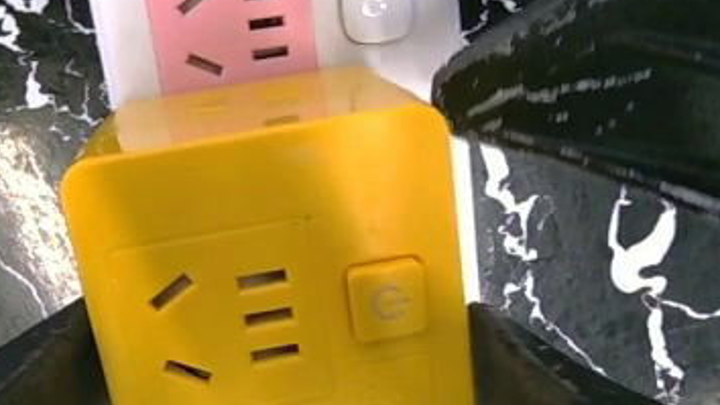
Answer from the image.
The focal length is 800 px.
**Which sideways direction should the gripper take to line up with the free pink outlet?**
left

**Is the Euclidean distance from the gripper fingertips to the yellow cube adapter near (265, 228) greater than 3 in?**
no

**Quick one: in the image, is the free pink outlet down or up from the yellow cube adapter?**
up

